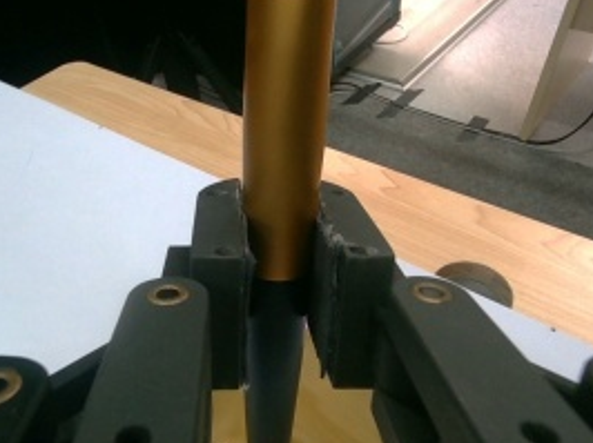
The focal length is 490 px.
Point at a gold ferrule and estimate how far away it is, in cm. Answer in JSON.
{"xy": [288, 23], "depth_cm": 8.0}
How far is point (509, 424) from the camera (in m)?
0.051
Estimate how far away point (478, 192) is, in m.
1.312
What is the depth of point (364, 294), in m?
0.082
